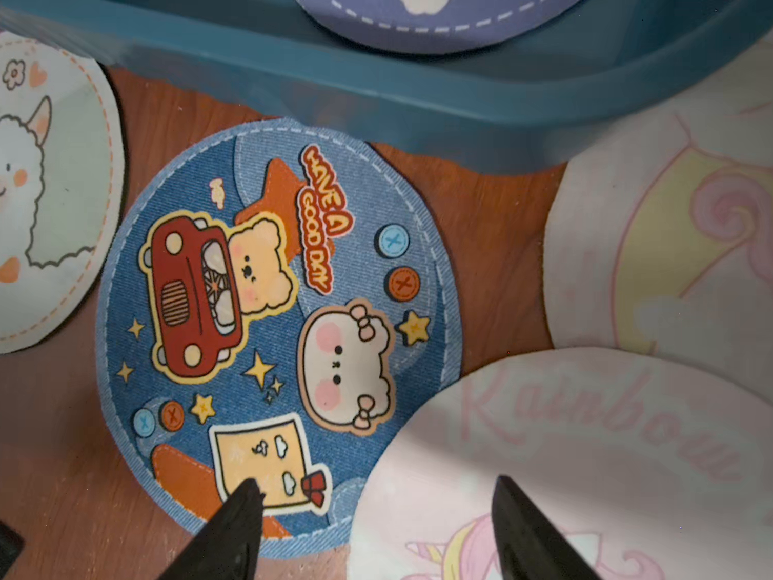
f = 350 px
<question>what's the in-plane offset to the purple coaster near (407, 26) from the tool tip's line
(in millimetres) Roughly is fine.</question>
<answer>Right by 9 mm, then up by 118 mm</answer>
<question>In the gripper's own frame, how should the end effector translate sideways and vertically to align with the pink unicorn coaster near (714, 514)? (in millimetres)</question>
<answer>Right by 111 mm, then down by 22 mm</answer>
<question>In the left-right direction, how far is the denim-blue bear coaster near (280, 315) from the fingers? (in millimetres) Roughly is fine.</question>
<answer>Left by 45 mm</answer>
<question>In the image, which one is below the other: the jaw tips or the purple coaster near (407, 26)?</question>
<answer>The jaw tips</answer>
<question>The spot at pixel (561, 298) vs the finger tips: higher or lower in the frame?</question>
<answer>Higher</answer>
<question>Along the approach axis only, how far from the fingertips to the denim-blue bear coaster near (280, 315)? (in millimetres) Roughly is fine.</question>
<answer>71 mm</answer>
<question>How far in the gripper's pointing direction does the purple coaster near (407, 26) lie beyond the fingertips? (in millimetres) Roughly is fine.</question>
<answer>102 mm</answer>
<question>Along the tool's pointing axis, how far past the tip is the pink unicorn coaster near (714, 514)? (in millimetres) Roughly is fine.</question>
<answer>12 mm</answer>
